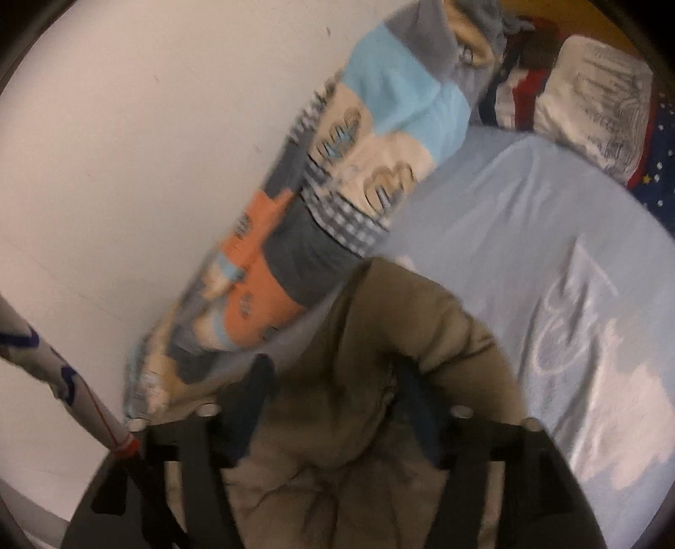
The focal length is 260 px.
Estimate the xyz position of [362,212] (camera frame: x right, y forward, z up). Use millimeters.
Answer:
(38, 339, 107)

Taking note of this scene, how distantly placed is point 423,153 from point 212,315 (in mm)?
480

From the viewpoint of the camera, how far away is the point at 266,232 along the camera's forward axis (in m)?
0.467

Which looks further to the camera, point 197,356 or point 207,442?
point 197,356

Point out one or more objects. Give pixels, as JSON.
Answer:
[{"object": "white printed sleeve", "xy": [55, 371]}, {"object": "printed pillow", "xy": [590, 106]}]

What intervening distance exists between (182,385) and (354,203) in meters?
0.610

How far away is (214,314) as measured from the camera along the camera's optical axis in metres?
0.491

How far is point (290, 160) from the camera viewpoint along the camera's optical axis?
0.428 metres

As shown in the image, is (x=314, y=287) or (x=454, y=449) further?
(x=314, y=287)

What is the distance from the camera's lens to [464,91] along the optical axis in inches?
9.76

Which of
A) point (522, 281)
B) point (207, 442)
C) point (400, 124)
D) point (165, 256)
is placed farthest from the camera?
point (165, 256)

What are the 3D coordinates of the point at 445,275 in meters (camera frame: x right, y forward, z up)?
(0.131, 0.285, 0.019)

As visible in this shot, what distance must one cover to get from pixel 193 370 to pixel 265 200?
0.449m

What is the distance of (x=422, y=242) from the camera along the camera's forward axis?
12.99 inches

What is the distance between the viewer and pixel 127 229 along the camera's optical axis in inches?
28.89

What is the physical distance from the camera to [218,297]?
50.0 centimetres

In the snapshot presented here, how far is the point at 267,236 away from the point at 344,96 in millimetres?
286

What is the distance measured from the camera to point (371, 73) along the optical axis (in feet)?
0.868
